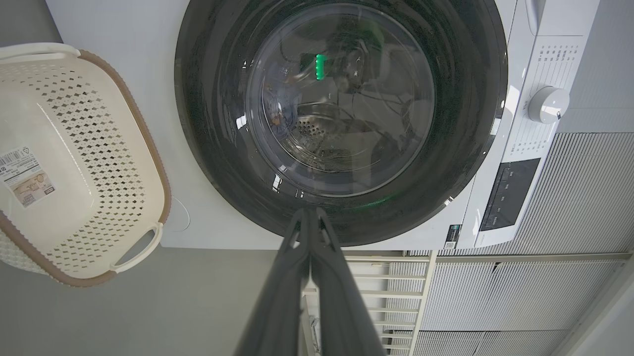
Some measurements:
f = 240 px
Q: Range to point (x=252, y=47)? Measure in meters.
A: 0.321 meters
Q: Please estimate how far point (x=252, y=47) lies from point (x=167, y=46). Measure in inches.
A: 4.9 inches
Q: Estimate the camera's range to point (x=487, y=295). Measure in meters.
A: 1.647 meters
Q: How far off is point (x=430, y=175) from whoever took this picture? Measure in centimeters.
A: 36.4 centimeters
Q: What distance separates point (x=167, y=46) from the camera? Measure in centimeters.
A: 33.4 centimeters
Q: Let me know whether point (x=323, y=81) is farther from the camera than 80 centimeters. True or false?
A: false
